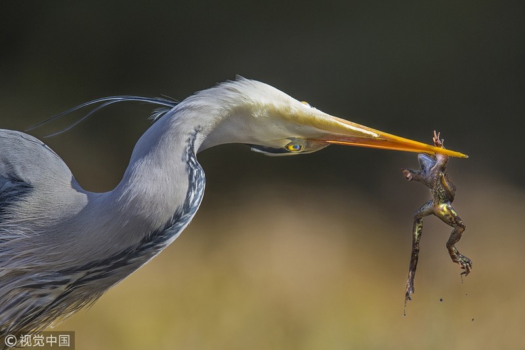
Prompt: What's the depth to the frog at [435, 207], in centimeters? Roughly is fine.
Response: Roughly 80 cm.

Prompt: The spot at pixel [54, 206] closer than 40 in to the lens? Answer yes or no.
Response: yes

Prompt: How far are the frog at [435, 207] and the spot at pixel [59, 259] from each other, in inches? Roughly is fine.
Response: 11 in

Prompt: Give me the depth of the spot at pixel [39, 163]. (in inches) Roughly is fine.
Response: Approximately 33 in.

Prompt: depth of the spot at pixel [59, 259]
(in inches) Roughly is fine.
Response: About 31 in.

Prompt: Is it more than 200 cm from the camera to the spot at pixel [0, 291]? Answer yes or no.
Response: no

